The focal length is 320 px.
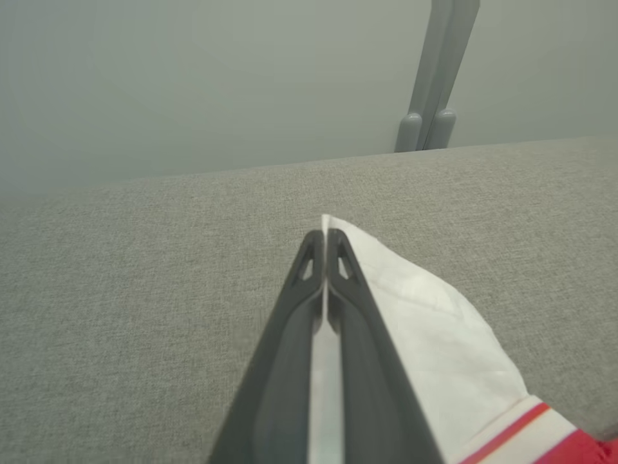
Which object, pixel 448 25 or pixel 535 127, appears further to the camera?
pixel 535 127

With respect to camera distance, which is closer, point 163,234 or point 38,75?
point 163,234

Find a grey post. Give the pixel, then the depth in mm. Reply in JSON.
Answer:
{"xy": [438, 77], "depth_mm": 506}

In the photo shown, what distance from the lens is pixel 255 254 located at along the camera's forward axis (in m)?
0.20

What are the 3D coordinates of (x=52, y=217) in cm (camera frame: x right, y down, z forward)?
(-19.8, -1.1, 24.0)

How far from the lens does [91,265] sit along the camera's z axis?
0.667ft

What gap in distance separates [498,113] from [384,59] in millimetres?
268

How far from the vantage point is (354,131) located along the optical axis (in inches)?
22.01

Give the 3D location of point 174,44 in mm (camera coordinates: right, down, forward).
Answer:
(-182, -254, 415)

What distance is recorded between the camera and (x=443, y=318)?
168 mm

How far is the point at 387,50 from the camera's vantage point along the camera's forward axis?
457 millimetres

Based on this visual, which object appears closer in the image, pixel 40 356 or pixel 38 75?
pixel 40 356

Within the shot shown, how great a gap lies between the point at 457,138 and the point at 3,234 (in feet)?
2.21

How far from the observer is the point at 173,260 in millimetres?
203

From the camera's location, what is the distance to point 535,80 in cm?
52.7

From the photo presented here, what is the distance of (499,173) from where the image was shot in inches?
10.36

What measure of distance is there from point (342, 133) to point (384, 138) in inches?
3.27

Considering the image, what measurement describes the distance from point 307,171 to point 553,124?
0.62 meters
